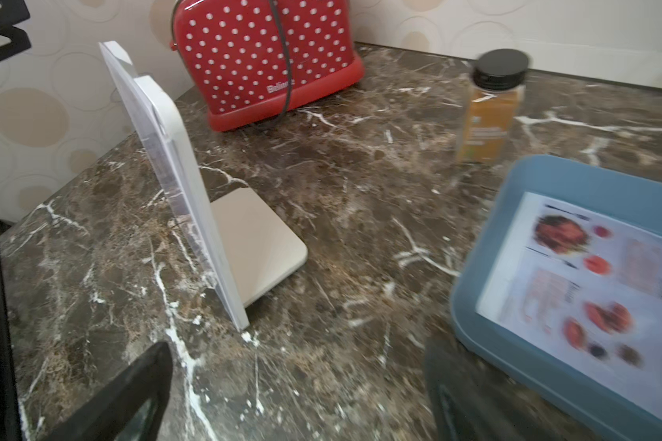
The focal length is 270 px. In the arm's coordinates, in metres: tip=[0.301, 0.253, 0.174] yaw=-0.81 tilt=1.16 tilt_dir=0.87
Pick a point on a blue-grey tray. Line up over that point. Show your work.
Blue-grey tray: pixel (610, 188)
Where the gripper would land: (347, 400)
Error right in the picture ≈ 0.244 m
Error up in the picture ≈ 0.135 m
Picture right, in the arm's axes = (cos(yaw), sin(yaw)) = (cos(-0.81), sin(-0.81)) = (0.689, -0.724)
Picture up, in the arm's axes = (-sin(yaw), cos(yaw)) = (0.724, 0.689)
Move = error right · picture right + error up · picture up = 0.244 · (0.689, -0.724) + 0.135 · (0.724, 0.689) = (0.266, -0.084) m
New position = tip + move = (0.301, 0.253) + (0.266, -0.084) = (0.567, 0.169) m
Distance to move = √(0.266² + (-0.084)²) = 0.279 m
Lined up before moving (within 0.02 m)? 0.279 ≥ 0.02, so no
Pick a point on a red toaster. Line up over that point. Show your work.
Red toaster: pixel (225, 32)
Where the gripper would land: (347, 400)
Error right in the picture ≈ -0.103 m
Error up in the picture ≈ 0.366 m
Picture right, in the arm's axes = (cos(yaw), sin(yaw)) = (cos(-0.81), sin(-0.81)) = (0.689, -0.724)
Picture up, in the arm's axes = (-sin(yaw), cos(yaw)) = (0.724, 0.689)
Move = error right · picture right + error up · picture up = -0.103 · (0.689, -0.724) + 0.366 · (0.724, 0.689) = (0.194, 0.327) m
New position = tip + move = (0.301, 0.253) + (0.194, 0.327) = (0.495, 0.580) m
Distance to move = √(0.194² + 0.327²) = 0.380 m
Lined up before moving (within 0.02 m)? 0.380 ≥ 0.02, so no
